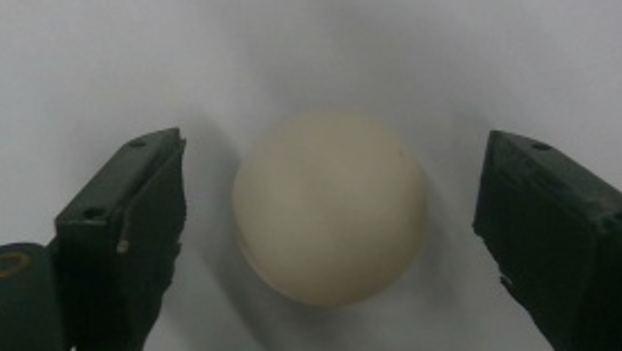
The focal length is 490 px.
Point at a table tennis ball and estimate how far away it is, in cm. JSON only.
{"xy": [331, 181], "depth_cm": 9.0}
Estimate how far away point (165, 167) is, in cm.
8.6
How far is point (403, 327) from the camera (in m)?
0.123
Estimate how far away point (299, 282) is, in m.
0.095
